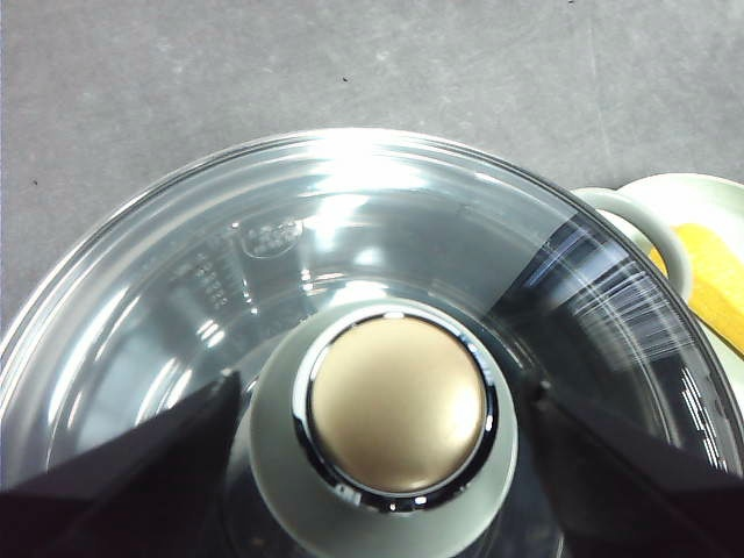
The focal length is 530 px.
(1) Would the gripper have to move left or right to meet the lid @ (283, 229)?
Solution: left
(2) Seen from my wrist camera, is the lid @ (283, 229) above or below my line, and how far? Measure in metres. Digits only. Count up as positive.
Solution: 0.014
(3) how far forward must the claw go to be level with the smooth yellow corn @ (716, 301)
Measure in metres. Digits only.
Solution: 0.182
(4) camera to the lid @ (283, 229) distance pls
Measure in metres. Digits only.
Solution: 0.220
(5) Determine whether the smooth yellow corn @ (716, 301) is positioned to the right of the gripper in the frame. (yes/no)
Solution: yes
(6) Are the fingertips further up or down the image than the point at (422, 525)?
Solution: up
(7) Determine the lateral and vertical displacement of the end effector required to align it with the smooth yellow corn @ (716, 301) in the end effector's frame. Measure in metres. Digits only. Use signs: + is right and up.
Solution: (0.204, -0.053)
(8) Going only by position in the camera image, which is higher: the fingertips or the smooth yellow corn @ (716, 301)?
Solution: the smooth yellow corn @ (716, 301)
